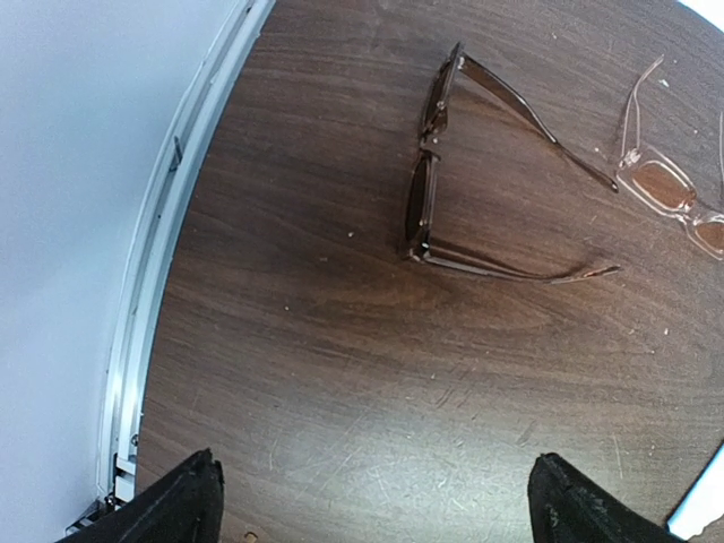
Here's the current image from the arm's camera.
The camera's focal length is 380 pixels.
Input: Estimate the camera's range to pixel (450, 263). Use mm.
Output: 235 millimetres
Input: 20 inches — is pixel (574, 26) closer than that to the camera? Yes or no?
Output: yes
